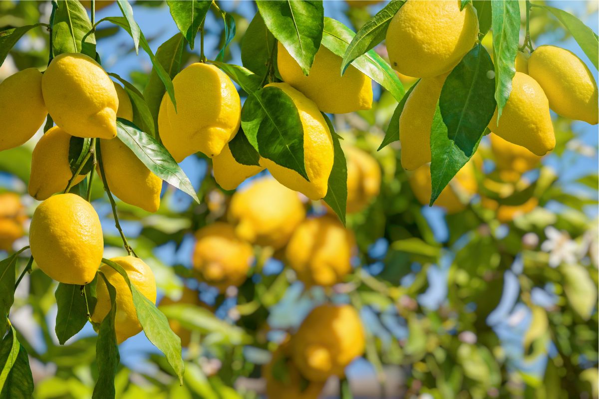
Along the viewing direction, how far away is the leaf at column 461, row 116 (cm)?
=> I'd say 71.3cm.
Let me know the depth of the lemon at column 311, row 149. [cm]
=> It's 76.0cm away.
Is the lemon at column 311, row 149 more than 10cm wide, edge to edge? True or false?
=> false
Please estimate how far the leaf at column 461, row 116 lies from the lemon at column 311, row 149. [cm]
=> It comes to 11.8cm.
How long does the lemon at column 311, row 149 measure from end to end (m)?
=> I make the lemon at column 311, row 149 about 0.082m.
